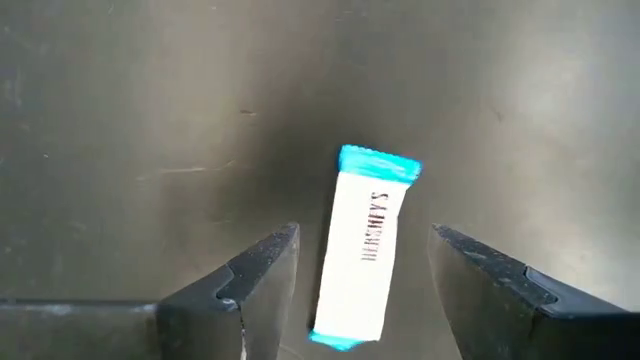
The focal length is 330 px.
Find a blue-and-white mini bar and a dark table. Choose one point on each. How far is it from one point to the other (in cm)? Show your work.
Blue-and-white mini bar: pixel (365, 245), depth ≈ 14.5 cm
Dark table: pixel (131, 119), depth ≈ 12.8 cm
Difference across the image ≈ 10.9 cm
Depth difference = 14.5 − 12.8 = 1.7 cm
Straight-line distance = √(difference across the image² + depth difference²) = √(10.9² + 1.7²) = 11.0 cm
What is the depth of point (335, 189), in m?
0.147
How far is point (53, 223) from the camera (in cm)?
12.9
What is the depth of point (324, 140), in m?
0.143
